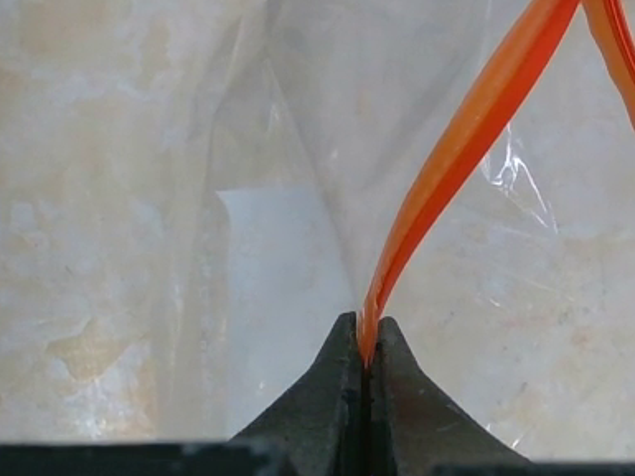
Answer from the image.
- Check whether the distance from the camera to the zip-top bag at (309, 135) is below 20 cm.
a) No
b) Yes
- a
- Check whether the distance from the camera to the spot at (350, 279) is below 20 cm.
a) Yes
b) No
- b
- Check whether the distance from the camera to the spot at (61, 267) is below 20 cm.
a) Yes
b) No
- b
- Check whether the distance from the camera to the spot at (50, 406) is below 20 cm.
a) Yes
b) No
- b
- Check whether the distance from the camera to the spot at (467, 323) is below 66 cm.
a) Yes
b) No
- a
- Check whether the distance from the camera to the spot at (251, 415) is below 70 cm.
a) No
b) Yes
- b
